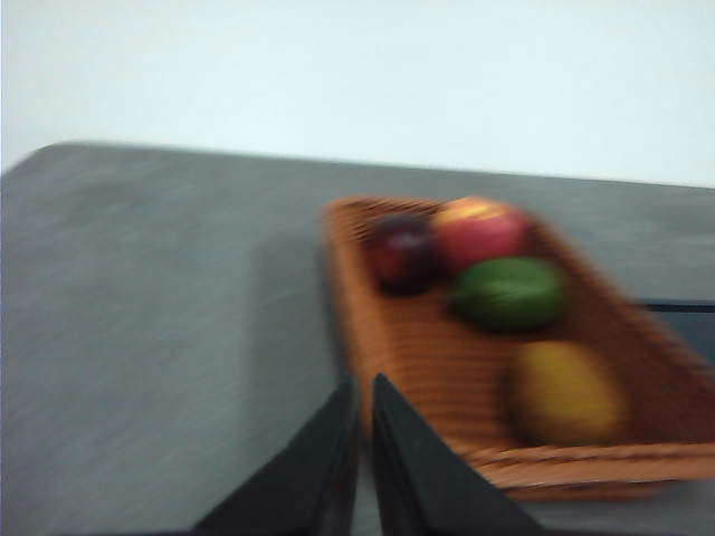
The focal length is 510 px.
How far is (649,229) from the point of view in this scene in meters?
0.646

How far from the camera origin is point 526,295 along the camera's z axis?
0.354 m

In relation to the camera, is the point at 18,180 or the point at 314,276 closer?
the point at 314,276

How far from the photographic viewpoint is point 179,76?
2.114ft

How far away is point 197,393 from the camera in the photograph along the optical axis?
0.307 metres

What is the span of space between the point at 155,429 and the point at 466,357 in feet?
0.656

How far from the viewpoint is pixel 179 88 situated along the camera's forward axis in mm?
652

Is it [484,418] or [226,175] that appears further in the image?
[226,175]

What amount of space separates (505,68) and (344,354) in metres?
0.526

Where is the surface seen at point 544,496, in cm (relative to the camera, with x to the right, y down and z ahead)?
(9.2, 11.7, 26.2)

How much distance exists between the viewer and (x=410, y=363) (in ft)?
1.110

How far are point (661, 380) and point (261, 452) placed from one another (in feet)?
0.751

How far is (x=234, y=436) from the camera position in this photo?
0.282 meters

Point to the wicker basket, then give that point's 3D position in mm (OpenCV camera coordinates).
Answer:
(402, 336), at (26, 49, 363)

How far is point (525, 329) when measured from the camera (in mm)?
370

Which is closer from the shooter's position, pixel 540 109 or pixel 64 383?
pixel 64 383

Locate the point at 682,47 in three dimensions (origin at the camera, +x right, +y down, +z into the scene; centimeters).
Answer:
(45.3, -31.8, 72.8)

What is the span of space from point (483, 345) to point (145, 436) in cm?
22.5
